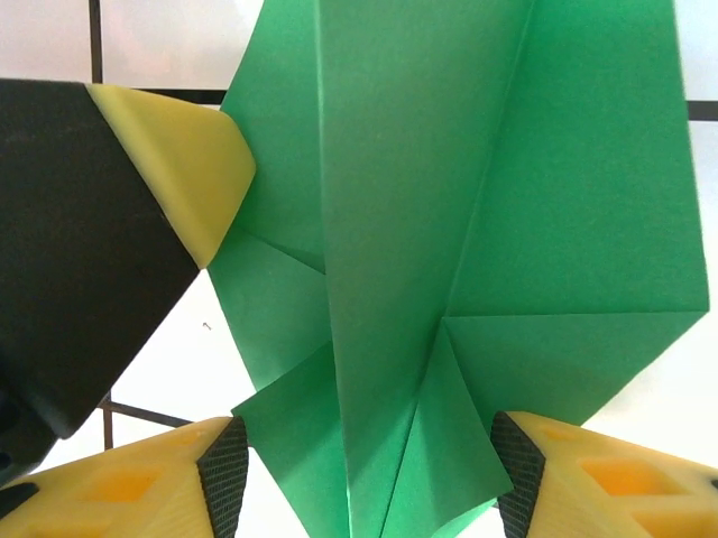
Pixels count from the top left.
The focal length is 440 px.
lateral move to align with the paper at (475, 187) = 2 centimeters to the right
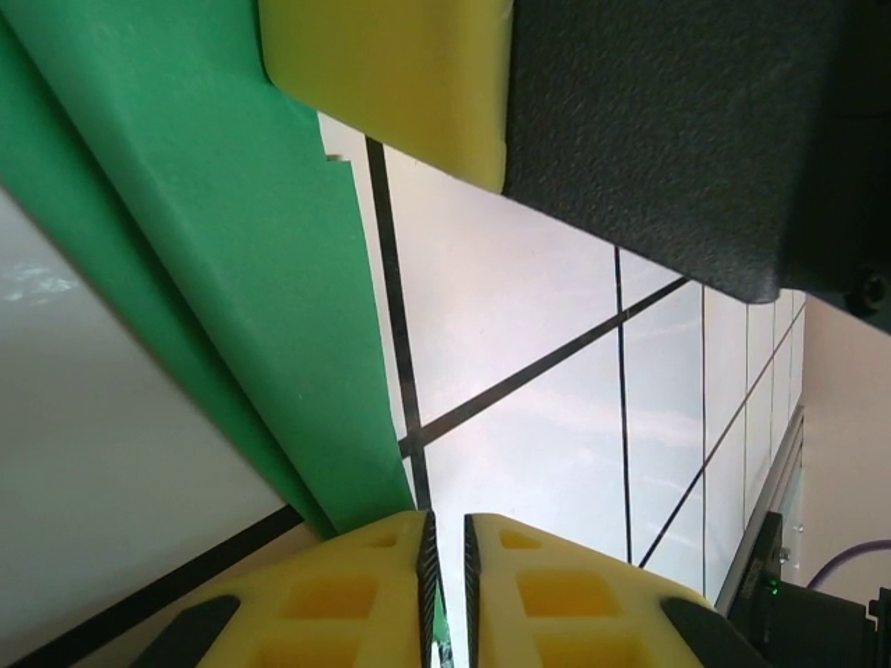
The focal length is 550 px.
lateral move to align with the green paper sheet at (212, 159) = 3 centimeters to the left
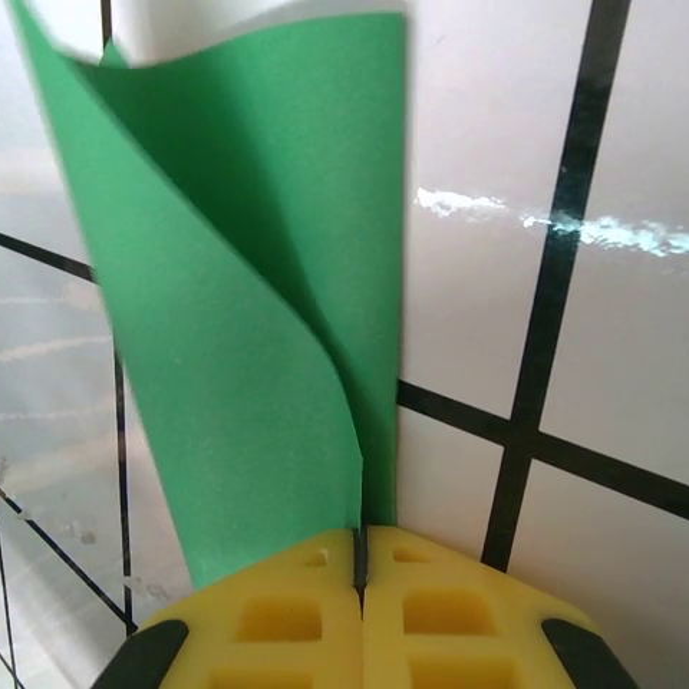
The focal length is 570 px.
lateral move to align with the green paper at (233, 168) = 2 centimeters to the left
